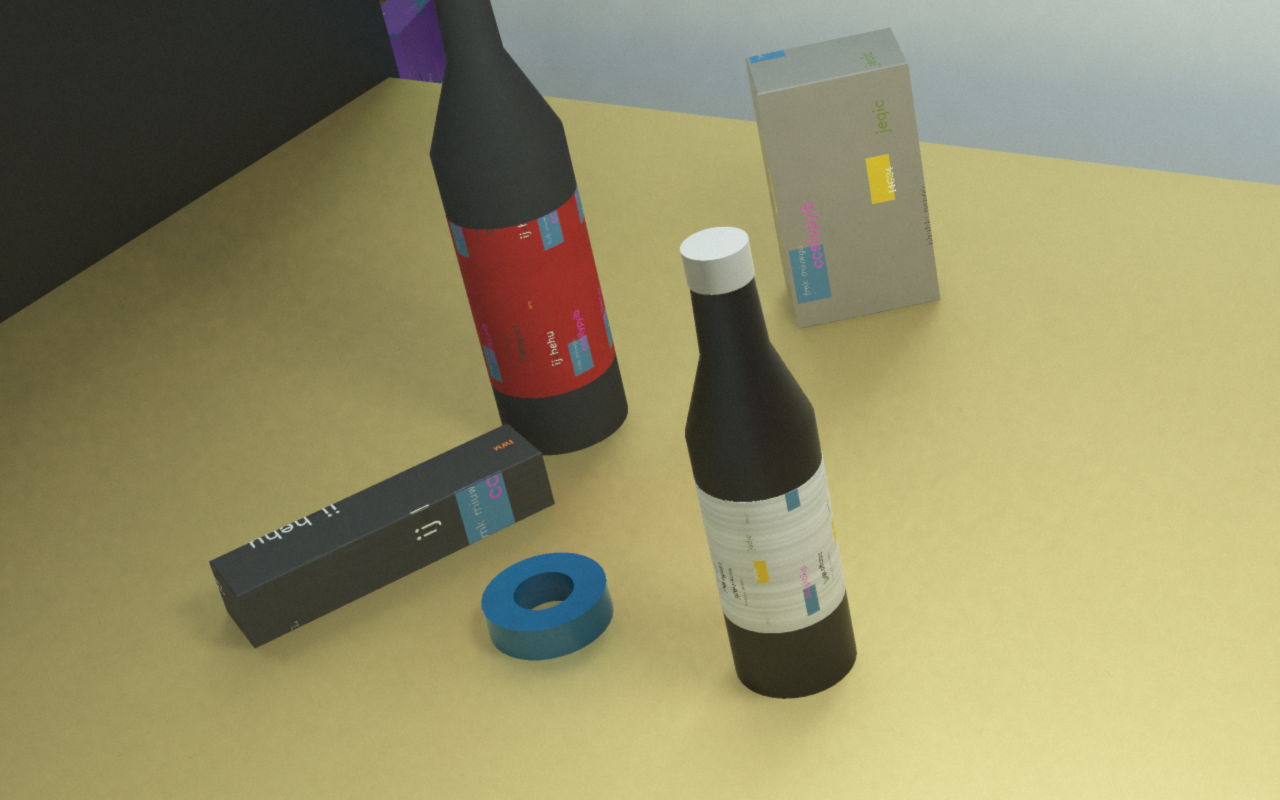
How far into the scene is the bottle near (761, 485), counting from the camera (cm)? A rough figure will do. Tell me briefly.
Around 94 centimeters.
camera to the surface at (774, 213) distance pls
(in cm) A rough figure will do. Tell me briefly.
Roughly 130 centimeters from the viewpoint.
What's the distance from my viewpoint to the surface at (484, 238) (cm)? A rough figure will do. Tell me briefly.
Roughly 116 centimeters from the viewpoint.
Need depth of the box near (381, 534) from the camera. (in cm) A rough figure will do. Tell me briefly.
Maybe 114 centimeters.
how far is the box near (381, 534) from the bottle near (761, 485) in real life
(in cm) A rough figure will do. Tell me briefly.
The distance is about 28 centimeters.
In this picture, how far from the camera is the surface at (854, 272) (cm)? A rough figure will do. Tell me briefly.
Roughly 128 centimeters.
